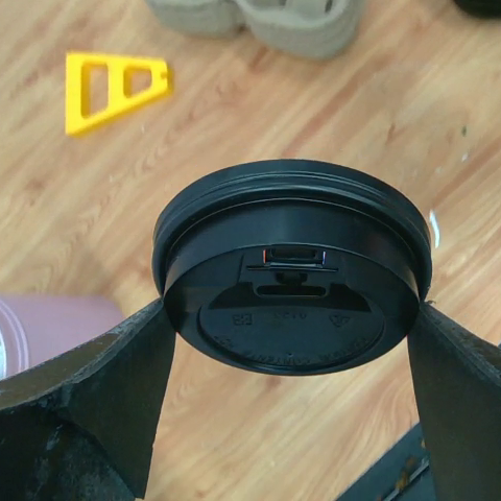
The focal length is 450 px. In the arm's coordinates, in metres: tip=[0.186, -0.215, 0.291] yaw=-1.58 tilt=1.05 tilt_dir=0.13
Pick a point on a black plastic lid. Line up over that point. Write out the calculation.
Black plastic lid: at (291, 260)
Going straight down, the gripper lands at: (292, 307)
Offset right in the picture ~ 0.009 m
Offset up in the picture ~ 0.011 m
Picture right, in the arm's axes = (cos(yaw), sin(yaw)) = (cos(-1.58), sin(-1.58)) = (-0.009, -1.000)
Picture up, in the arm's axes = (-sin(yaw), cos(yaw)) = (1.000, -0.009)
Move = offset right * picture right + offset up * picture up = 0.009 * (-0.009, -1.000) + 0.011 * (1.000, -0.009) = (0.011, -0.009) m
New position = tip + move = (0.186, -0.215) + (0.011, -0.009) = (0.197, -0.224) m
Length of the move = sqrt(0.011**2 + (-0.009)**2) = 0.014 m
Lined up already (within 0.02 m)? 0.014 < 0.02, so yes
